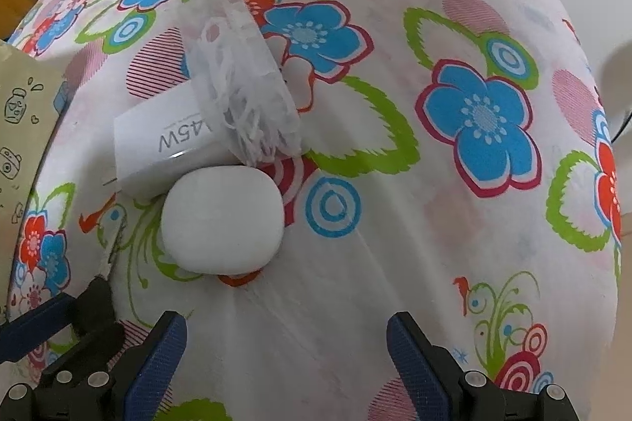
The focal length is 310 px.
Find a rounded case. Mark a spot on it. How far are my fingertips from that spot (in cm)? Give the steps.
Where the fingertips would meet: pixel (288, 319), depth ≈ 12.9 cm
Rounded case: pixel (223, 218), depth ≈ 12.3 cm
Ahead = object depth - fingertip depth = 12.3 - 12.9 = -0.6 cm
Right of the fingertips ≈ -2.6 cm
Down from the fingertips ≈ -4.3 cm
Distance = √(ahead² + right² + down²) = √((-0.6)² + (-2.6)² + (-4.3)²) = 5.1 cm
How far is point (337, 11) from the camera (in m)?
0.158
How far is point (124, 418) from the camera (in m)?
0.061
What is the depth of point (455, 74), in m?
0.140
